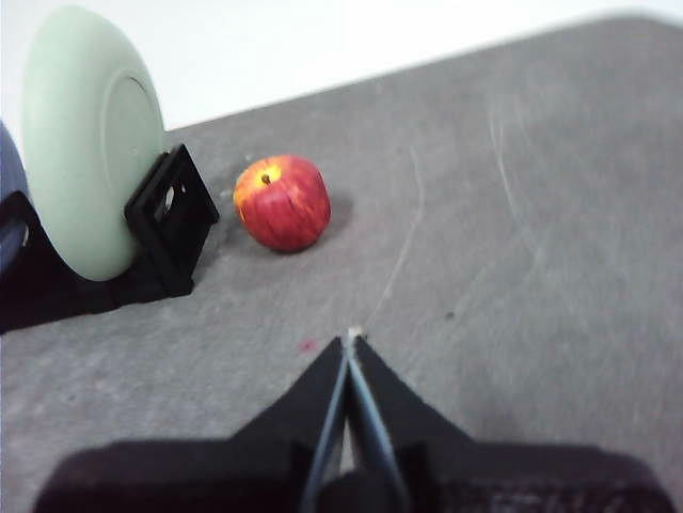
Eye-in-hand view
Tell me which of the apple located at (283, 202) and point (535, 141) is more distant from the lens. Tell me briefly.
That would be point (535, 141).
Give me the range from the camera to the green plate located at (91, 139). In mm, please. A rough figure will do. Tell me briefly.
About 302 millimetres.
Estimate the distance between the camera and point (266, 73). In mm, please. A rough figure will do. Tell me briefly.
Approximately 701 millimetres.
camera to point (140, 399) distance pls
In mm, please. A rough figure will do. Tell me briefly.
298 millimetres.
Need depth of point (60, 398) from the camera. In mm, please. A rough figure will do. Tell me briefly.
317 millimetres from the camera.
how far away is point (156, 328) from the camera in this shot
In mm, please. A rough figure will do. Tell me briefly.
About 352 millimetres from the camera.
